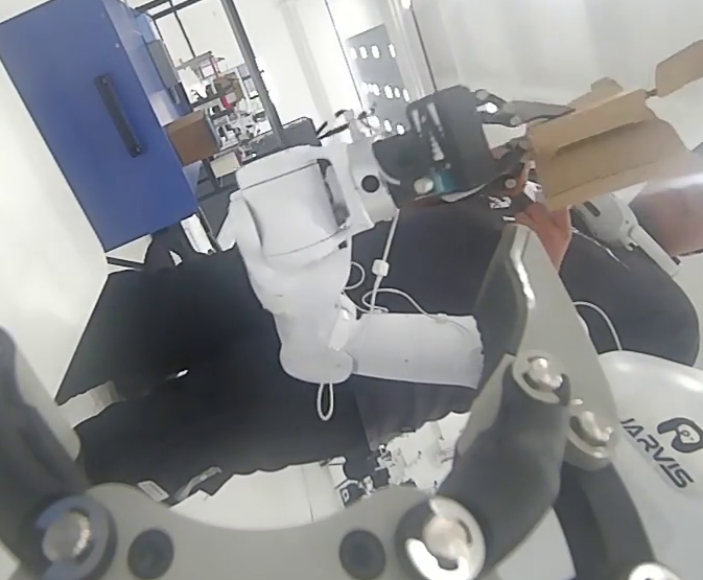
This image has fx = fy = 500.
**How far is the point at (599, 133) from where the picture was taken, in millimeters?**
It's 297 mm away.

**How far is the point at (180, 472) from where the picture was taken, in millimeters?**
It's 957 mm away.

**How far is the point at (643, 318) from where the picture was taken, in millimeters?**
It's 914 mm away.

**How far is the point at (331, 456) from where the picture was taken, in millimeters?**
It's 963 mm away.

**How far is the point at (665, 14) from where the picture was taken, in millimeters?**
It's 4145 mm away.

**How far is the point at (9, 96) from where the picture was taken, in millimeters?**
It's 564 mm away.

